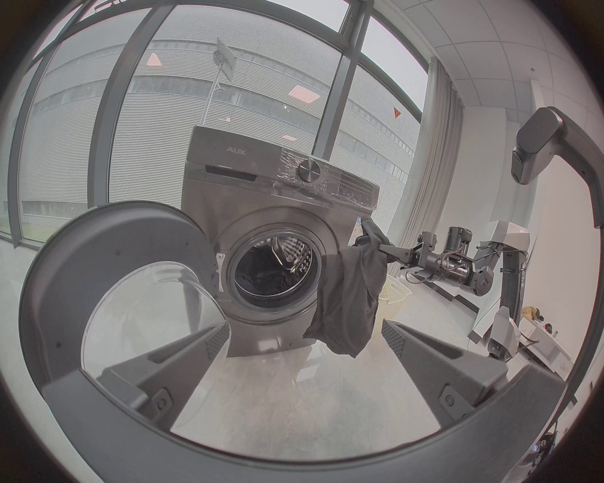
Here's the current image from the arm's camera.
Relative to the camera, is the point at 295,275 farther off than the point at 251,126? (yes/no)
No

i need the depth for the washer at 276,188
Approximately 15.6 inches

Give me the depth of the point at 325,218.
Approximately 19.4 inches

Estimate how far from the lens the point at 239,231 is.
Approximately 16.4 inches

Tell me how far into the scene the point at 163,147 sits, measured from the camera.
Approximately 28.4 inches

How far into the scene is the point at 291,288, counting from the camera?
Approximately 26.2 inches

